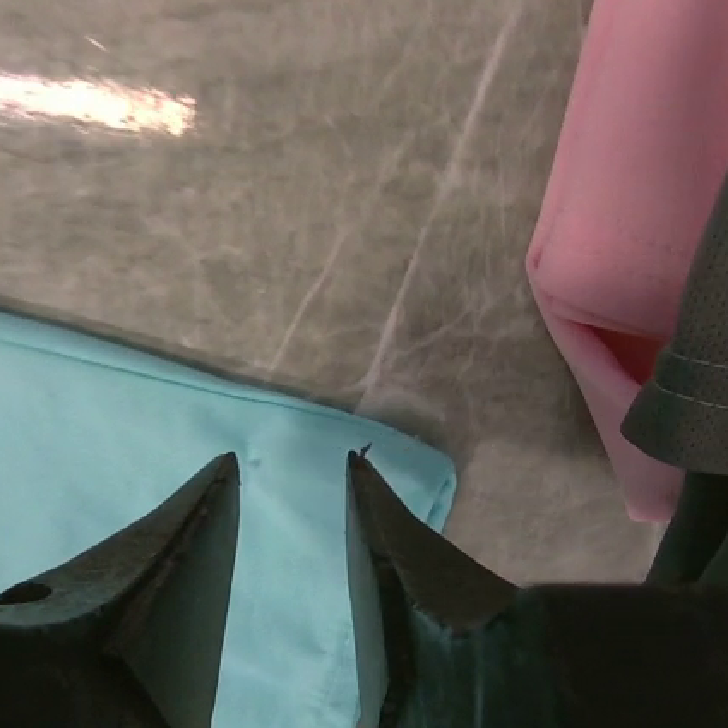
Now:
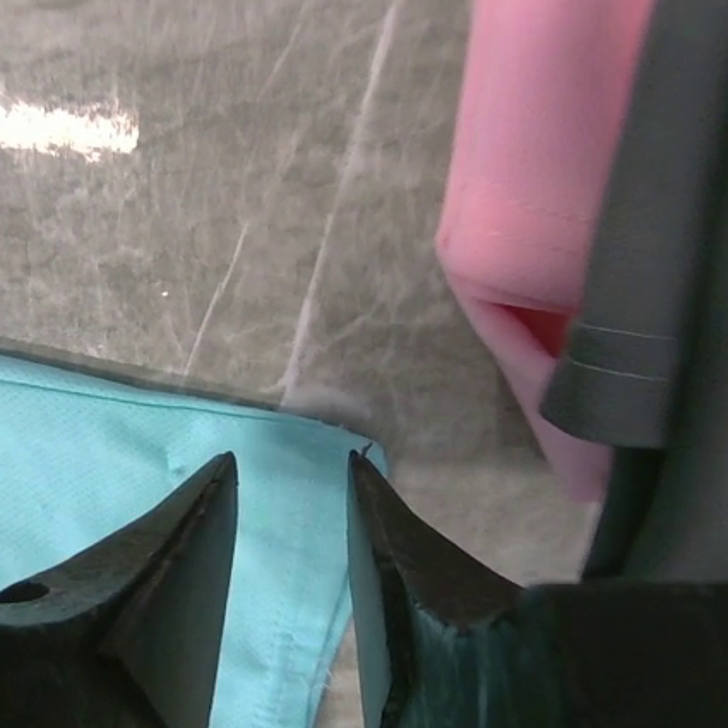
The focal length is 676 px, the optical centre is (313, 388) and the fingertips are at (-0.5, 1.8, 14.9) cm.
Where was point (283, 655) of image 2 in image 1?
[340, 641]
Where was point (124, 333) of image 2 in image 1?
[217, 326]
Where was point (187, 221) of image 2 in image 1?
[287, 225]
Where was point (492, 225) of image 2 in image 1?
[584, 247]
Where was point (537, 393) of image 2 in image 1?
[616, 413]
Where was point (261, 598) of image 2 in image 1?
[324, 586]
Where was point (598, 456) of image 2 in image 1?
[669, 477]
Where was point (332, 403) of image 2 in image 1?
[408, 406]
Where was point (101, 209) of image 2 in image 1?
[207, 209]
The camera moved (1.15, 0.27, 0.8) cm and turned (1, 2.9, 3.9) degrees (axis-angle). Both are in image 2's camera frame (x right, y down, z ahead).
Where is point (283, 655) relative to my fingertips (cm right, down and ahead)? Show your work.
In image 1: (340, 641)
Lens distortion: small
With the camera's turn undone = (340, 641) rotated by (-1, -2.9, -3.9) degrees = (323, 653)
Shift in x = 323 - 283 = 40 px
Pixels from centre = 323 - 313 = 10 px
Depth = (focal length * move right - pixels from centre * move ahead) / shift = (676 * 1.15 - 10 * 0.8) / 40 = (777.4 - 8) / 40 = 769.4 / 40 = 19.2 cm
Right of the camera = (x - centre x) * depth / focal length = (283 - 313) * 19.2 / 676 = -0.9 cm
Down from the camera = (y - centre y) * depth / focal length = (655 - 388) * 19.2 / 676 = 7.6 cm
Offset = (right, down, depth) - fingertips = (-0.9, 7.6, 19.2) - (-0.5, 1.8, 14.9) = (-0.4, 5.8, 4.3) cm
Between the fingers? no
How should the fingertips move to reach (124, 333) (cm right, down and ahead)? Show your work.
In image 1: (217, 326)
Lens distortion: small
With the camera's turn undone = (217, 326) rotated by (-1, -2.9, -3.9) degrees = (178, 345)
Shift in x = 178 - 124 = 54 px
Pixels from centre = 178 - 313 = -135 px
Depth = (focal length * move right - pixels from centre * move ahead) / shift = (676 * 1.15 - (-135) * 0.8) / 54 = (777.4 - (-108)) / 54 = 885.4 / 54 = 16.4 cm
Right of the camera = (x - centre x) * depth / focal length = (124 - 313) * 16.4 / 676 = -4.6 cm
Down from the camera = (y - centre y) * depth / focal length = (333 - 388) * 16.4 / 676 = -1.3 cm
Offset = (right, down, depth) - fingertips = (-4.6, -1.3, 16.4) - (-0.5, 1.8, 14.9) = (-4.1, -3.1, 1.5) cm
Between the fingers? no
